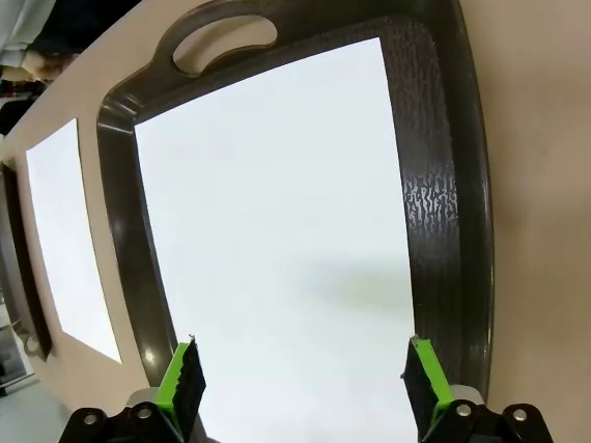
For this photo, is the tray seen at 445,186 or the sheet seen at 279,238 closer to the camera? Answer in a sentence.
Between the tray seen at 445,186 and the sheet seen at 279,238, the one more in the foreground is the tray.
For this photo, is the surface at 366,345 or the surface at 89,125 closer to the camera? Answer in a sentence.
Between the surface at 366,345 and the surface at 89,125, the one more in the foreground is the surface at 366,345.
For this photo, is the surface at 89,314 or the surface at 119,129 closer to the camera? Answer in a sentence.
Between the surface at 89,314 and the surface at 119,129, the one more in the foreground is the surface at 119,129.
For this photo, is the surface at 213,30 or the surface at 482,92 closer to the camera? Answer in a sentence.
Between the surface at 213,30 and the surface at 482,92, the one more in the foreground is the surface at 482,92.
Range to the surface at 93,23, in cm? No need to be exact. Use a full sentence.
The distance from the camera to the surface at 93,23 comes out to 46 cm.
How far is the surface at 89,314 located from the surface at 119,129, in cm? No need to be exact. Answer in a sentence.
The segment joining the surface at 89,314 and the surface at 119,129 has a length of 28 cm.
